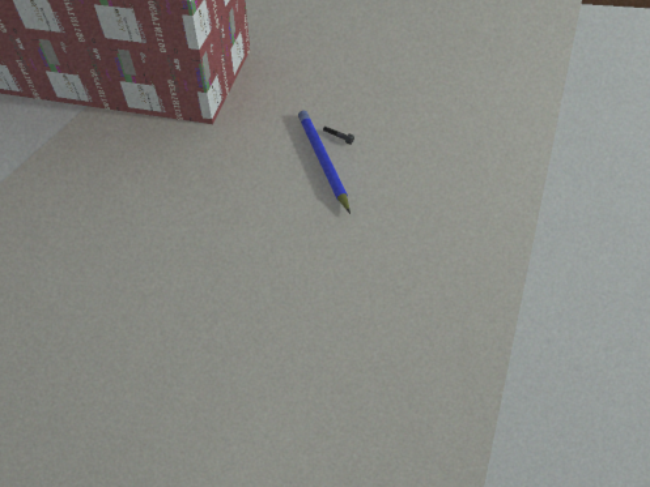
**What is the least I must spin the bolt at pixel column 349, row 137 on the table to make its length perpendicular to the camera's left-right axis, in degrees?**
61

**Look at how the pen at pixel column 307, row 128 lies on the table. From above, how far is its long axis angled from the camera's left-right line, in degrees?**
71

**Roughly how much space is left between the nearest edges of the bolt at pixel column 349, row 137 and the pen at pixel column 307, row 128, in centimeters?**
0.5

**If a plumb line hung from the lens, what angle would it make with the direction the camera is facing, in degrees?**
36

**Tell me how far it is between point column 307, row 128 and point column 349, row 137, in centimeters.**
3.0

